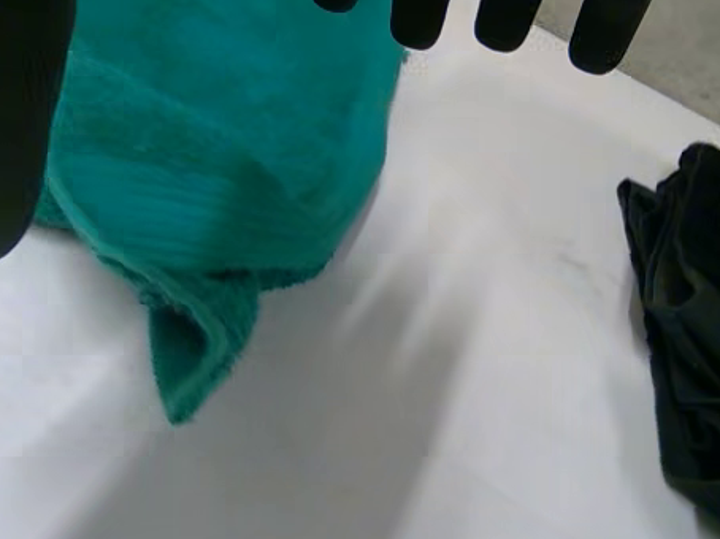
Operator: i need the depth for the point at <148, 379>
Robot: about 19.6 cm
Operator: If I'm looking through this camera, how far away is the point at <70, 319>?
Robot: about 19.9 cm
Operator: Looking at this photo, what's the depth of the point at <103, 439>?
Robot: about 17.9 cm
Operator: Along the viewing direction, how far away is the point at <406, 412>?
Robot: about 22.7 cm
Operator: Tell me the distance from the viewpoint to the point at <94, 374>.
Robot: about 19.0 cm
